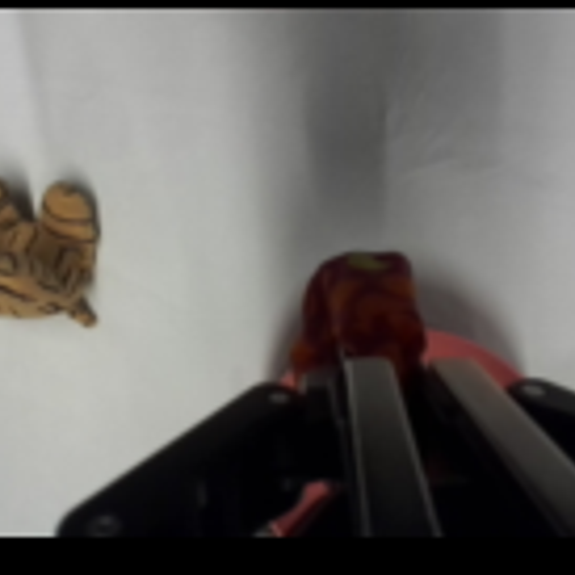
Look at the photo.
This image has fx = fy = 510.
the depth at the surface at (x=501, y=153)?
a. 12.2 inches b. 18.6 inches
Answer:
a
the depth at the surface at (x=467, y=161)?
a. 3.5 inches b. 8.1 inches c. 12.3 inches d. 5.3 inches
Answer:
c
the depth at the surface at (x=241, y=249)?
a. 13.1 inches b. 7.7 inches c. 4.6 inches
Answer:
a
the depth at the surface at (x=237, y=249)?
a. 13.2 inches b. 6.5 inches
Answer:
a
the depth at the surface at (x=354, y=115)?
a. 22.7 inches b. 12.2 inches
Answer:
b
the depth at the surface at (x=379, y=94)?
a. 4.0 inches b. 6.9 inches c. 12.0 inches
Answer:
c
